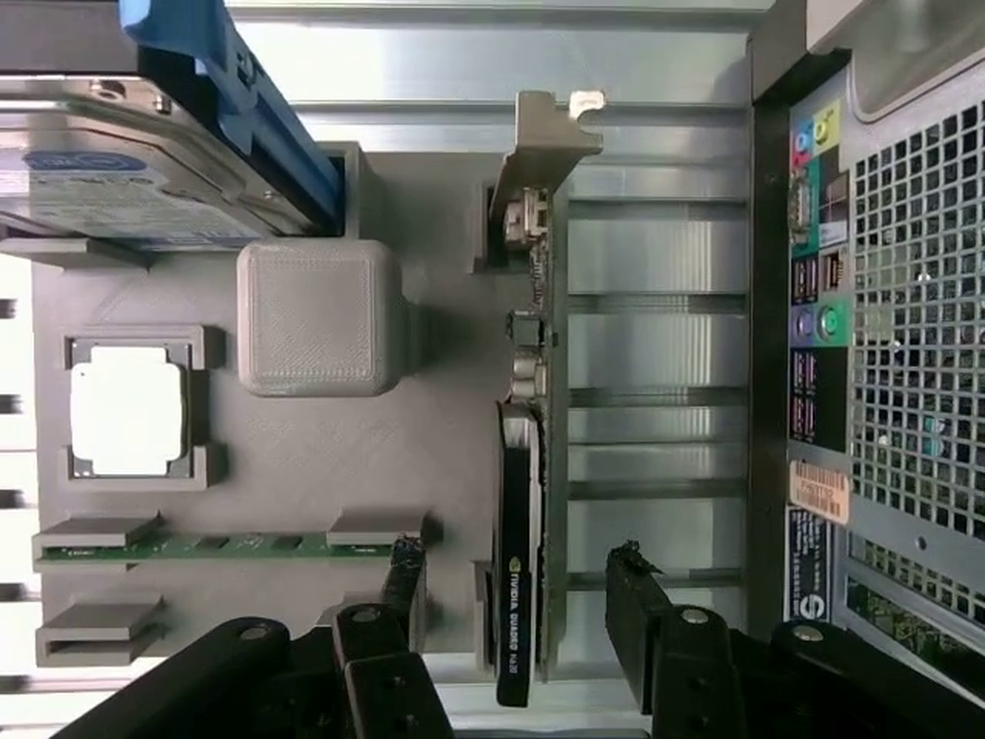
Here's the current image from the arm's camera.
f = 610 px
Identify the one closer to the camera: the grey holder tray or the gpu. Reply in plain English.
Of the grey holder tray and the gpu, the camera is closer to the gpu.
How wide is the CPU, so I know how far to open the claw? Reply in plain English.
The width across the CPU works out to 0.04 m.
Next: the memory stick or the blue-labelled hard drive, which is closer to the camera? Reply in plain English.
Of the blue-labelled hard drive and the memory stick, the one nearer the lens is the blue-labelled hard drive.
